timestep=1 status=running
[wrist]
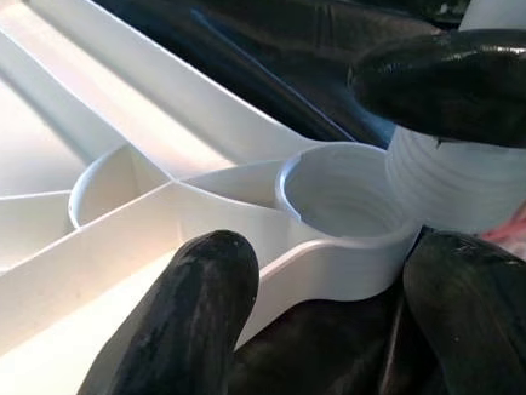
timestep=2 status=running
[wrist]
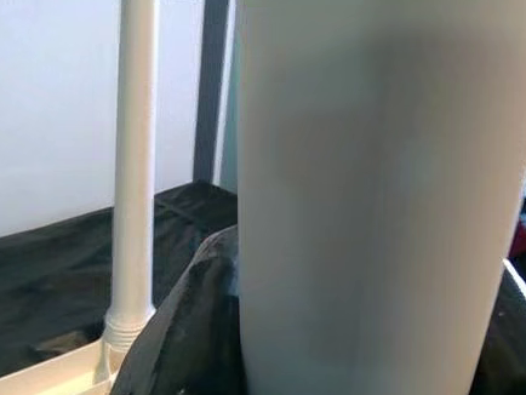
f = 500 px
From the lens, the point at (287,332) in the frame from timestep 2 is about 56 millimeters away.
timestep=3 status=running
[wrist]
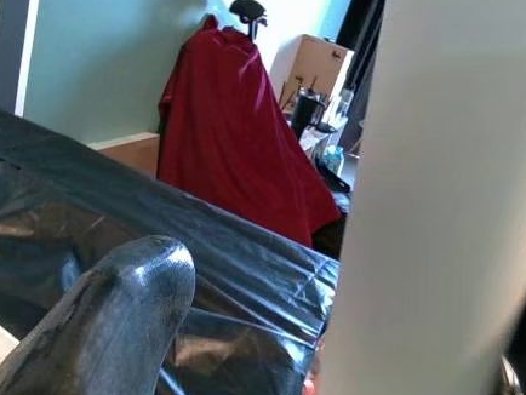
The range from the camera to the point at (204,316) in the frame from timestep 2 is 63 millimeters.
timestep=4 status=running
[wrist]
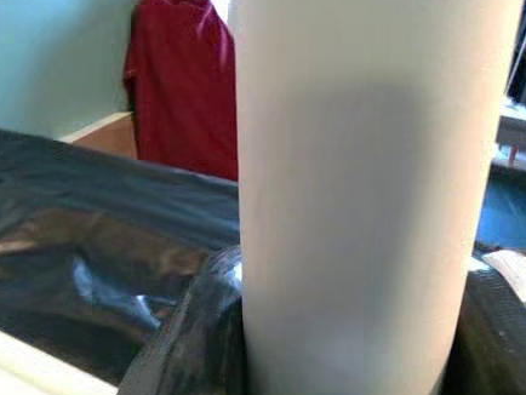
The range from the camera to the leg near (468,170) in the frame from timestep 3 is 66 millimeters.
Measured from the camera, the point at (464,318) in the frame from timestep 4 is 63 millimeters away.
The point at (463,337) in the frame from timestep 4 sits 62 millimeters from the camera.
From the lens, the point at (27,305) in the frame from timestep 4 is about 452 millimeters away.
